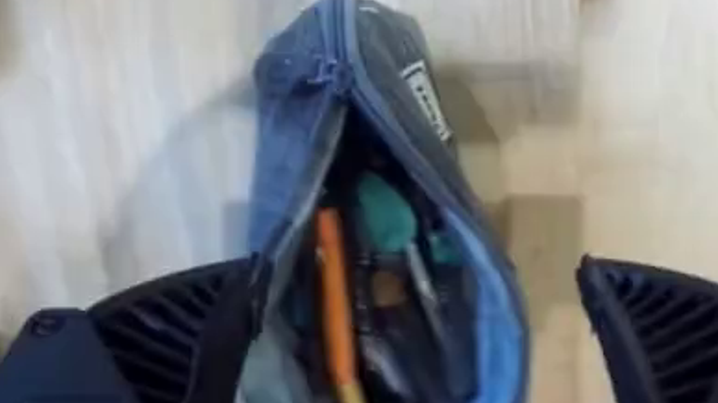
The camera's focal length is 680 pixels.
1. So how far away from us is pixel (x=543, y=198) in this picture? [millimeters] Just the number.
355
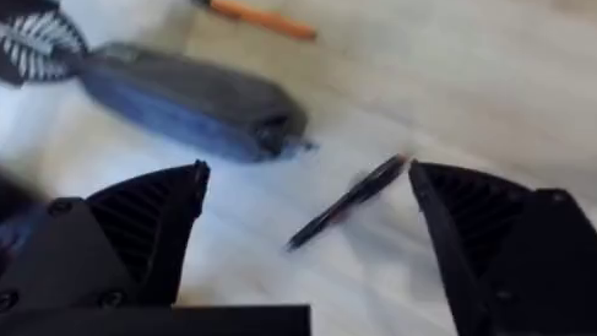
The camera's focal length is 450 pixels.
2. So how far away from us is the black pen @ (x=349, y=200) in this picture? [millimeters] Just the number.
401
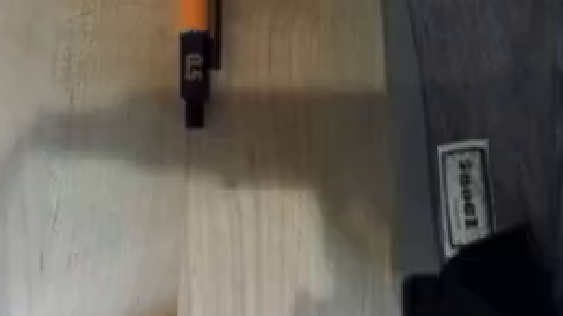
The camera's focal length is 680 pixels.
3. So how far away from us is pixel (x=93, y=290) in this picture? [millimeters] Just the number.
255
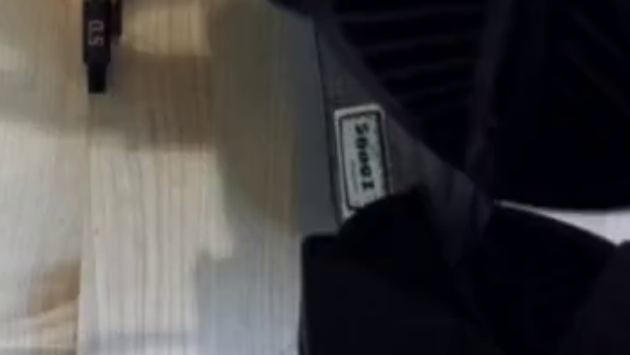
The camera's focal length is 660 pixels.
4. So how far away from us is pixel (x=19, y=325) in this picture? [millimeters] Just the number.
241
